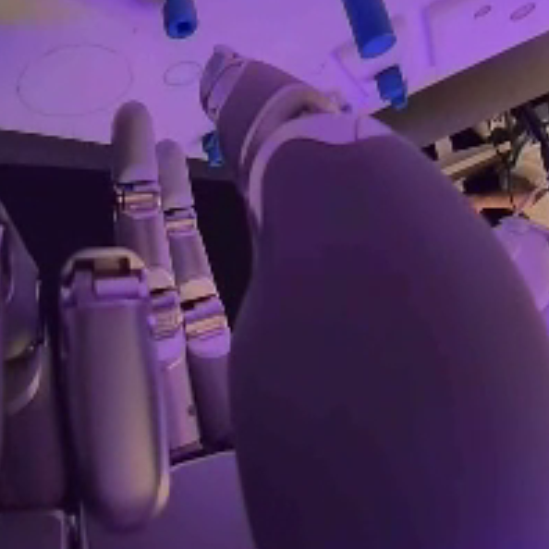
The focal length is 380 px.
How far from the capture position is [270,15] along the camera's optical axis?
0.18m

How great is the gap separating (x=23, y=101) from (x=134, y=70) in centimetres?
6.6

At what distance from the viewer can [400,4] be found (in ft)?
0.66

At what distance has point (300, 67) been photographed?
24.5 cm

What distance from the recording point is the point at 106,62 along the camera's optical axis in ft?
0.56

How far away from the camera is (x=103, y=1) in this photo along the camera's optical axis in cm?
13.0

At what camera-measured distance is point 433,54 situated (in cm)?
27.2

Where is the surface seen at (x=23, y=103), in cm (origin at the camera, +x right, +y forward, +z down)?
(-14.2, 17.2, -7.4)

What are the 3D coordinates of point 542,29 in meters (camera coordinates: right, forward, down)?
(0.272, 0.285, -0.191)

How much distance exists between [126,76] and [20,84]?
59mm

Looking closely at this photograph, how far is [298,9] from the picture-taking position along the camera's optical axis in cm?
18.2

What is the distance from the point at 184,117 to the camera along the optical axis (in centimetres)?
25.9

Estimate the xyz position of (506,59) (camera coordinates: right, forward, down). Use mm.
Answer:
(275, 360, -197)

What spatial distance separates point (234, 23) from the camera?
6.96 inches
